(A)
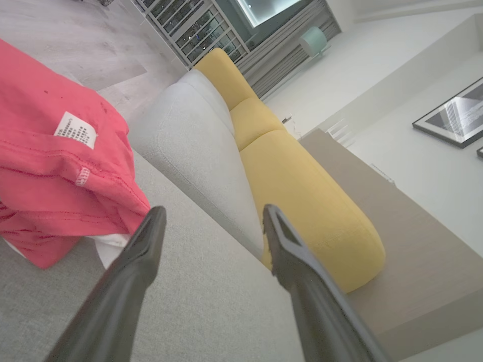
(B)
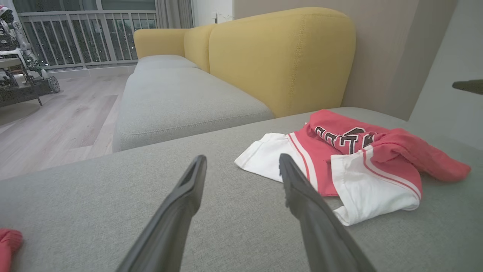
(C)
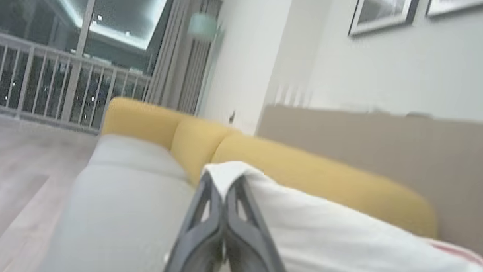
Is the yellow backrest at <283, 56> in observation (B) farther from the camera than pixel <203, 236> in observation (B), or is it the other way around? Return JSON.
{"result": "yellow backrest at <283, 56> in observation (B)"}
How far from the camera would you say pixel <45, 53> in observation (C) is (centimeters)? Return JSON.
{"result_cm": 354.5}
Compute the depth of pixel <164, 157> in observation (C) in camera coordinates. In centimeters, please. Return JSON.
{"result_cm": 225.1}
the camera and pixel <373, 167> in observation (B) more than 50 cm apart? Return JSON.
{"result": false}
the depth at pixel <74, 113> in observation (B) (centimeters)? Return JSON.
{"result_cm": 159.2}
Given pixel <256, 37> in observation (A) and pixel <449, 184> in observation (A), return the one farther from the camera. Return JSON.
{"result": "pixel <256, 37> in observation (A)"}
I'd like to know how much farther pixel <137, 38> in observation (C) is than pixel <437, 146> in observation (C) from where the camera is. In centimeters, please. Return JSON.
{"result_cm": 293.7}
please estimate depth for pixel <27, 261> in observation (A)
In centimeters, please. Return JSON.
{"result_cm": 17.2}
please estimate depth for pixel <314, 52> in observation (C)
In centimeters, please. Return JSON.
{"result_cm": 218.1}
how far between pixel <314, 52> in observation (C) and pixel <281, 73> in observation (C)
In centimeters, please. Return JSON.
{"result_cm": 27.6}
